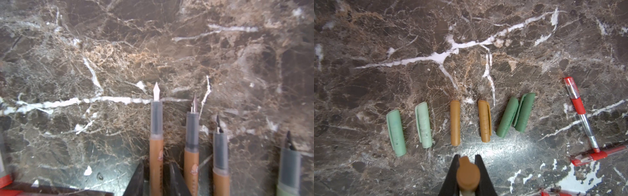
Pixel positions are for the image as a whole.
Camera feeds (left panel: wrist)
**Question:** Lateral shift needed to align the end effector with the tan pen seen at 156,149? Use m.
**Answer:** Left by 0.004 m

